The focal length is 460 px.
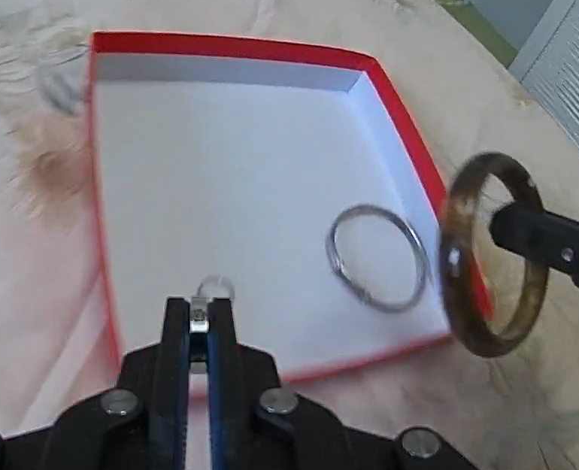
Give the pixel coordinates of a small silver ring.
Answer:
[215,283]

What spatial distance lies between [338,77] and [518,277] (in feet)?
0.66

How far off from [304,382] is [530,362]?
16.8 centimetres

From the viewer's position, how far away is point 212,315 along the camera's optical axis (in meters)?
0.11

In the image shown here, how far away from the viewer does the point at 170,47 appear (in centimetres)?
26.0

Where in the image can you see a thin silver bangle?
[331,252]

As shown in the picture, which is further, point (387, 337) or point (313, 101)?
point (313, 101)

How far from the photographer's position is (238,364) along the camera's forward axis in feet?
0.31

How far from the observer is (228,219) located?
25.3 cm

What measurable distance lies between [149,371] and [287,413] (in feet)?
0.10

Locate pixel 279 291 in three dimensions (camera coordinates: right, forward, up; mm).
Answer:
(-5, 245, -30)

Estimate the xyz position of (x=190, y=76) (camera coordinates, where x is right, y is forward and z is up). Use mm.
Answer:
(-63, 286, 104)

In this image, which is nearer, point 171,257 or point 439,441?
point 439,441

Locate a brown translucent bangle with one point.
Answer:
(458, 278)

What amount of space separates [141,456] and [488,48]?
174.5cm

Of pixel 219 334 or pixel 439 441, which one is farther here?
pixel 219 334

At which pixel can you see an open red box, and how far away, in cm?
(228, 43), 27.4 cm

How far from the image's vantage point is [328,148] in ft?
1.01

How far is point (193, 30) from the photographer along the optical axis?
12.67 inches

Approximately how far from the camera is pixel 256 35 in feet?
1.12

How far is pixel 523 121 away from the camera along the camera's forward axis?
0.41m
